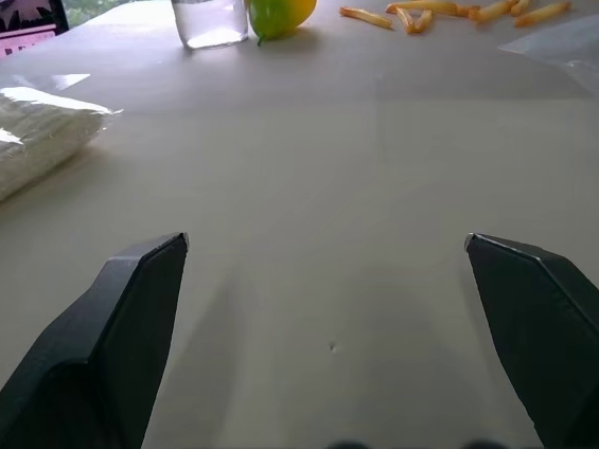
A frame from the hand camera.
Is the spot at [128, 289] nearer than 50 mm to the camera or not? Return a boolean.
false
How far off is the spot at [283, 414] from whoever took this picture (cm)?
10.0 cm
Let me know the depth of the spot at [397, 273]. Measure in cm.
13.0 cm
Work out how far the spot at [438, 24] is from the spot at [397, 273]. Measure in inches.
12.5 in
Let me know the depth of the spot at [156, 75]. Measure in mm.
335 mm
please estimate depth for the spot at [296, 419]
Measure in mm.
99 mm
